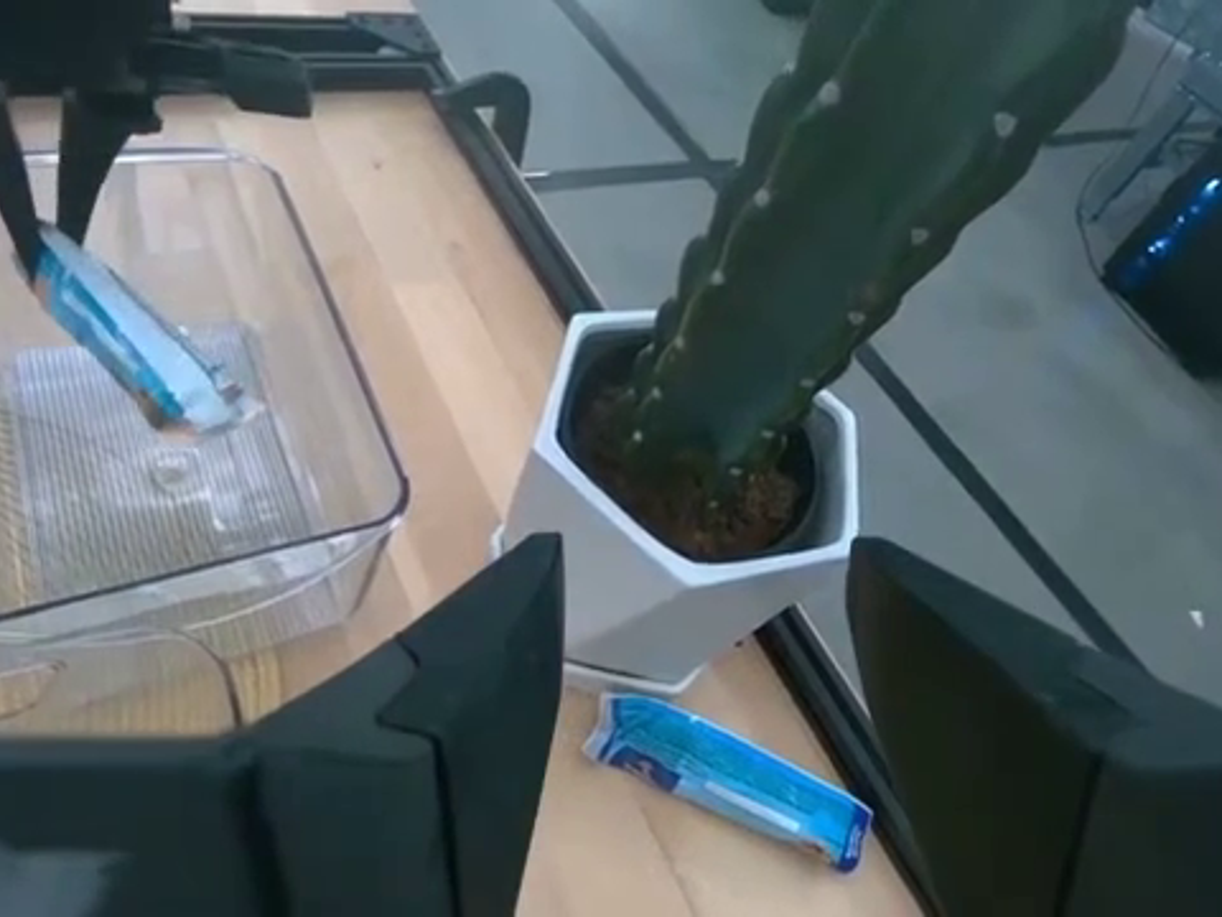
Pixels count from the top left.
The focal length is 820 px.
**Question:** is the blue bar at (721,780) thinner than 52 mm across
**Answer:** yes

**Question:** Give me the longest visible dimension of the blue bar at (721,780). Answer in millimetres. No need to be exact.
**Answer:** 131

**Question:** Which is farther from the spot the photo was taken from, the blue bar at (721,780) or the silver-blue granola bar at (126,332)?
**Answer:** blue bar

